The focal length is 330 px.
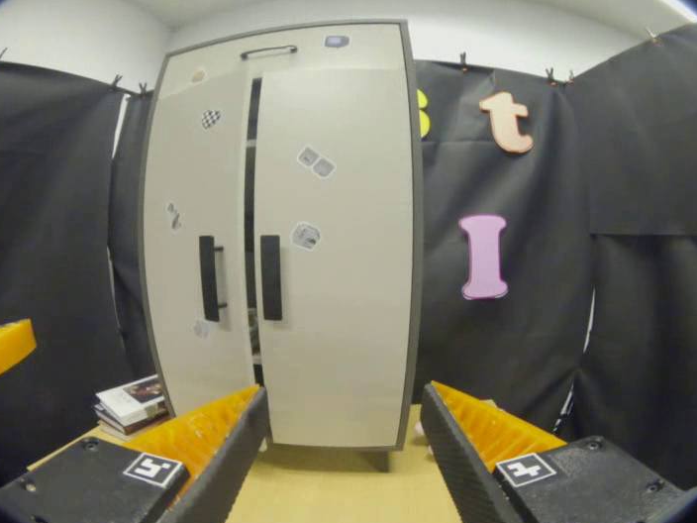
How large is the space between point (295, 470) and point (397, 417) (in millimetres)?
302

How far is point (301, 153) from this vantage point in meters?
0.449

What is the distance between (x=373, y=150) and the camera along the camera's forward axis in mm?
464

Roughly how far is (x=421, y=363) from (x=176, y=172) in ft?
3.271

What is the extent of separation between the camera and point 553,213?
3.109 ft

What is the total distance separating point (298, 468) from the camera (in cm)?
58.5

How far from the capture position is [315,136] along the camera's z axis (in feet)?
1.474

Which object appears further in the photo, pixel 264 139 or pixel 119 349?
pixel 119 349

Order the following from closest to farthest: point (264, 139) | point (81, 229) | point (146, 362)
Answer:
point (264, 139), point (81, 229), point (146, 362)

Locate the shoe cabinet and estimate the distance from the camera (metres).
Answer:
[288,230], 0.460 metres

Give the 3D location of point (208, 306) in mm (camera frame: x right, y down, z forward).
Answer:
(-226, 82, 471)

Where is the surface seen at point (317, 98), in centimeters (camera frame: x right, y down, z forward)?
(-4.8, -29.7, 44.4)

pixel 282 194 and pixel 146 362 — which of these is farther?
pixel 146 362

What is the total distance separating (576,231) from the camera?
92.8 centimetres

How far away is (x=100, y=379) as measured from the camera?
2.937 feet

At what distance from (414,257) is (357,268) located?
94mm

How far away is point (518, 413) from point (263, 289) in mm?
1189

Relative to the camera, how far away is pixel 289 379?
0.504 m
